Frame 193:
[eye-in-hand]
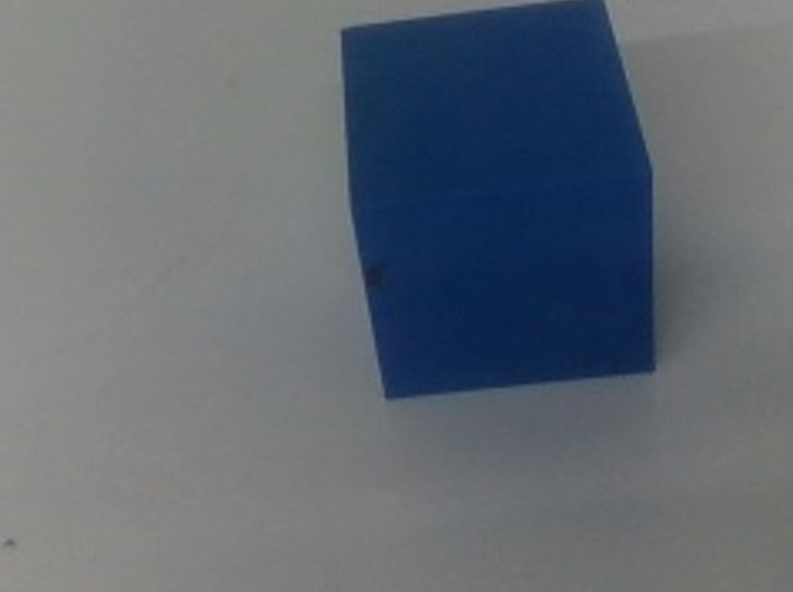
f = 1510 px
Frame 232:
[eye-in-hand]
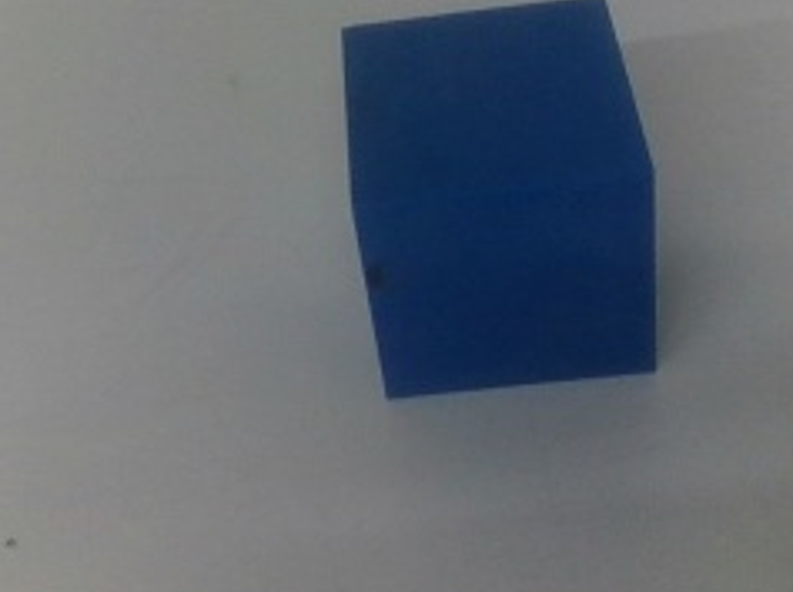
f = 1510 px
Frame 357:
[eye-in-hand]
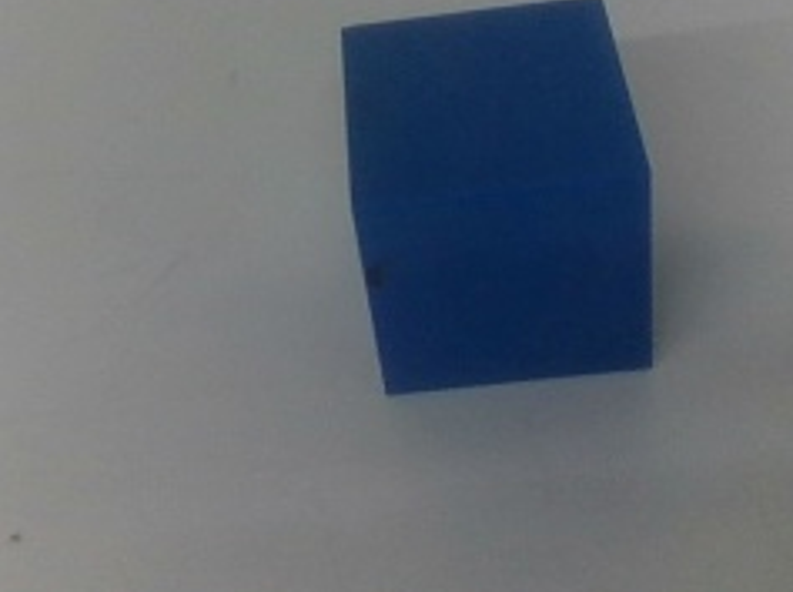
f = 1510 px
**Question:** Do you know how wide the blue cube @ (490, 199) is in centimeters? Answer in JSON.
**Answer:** {"estimate_cm": 4.6}

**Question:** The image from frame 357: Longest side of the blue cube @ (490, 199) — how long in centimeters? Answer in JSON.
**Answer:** {"estimate_cm": 6.5}

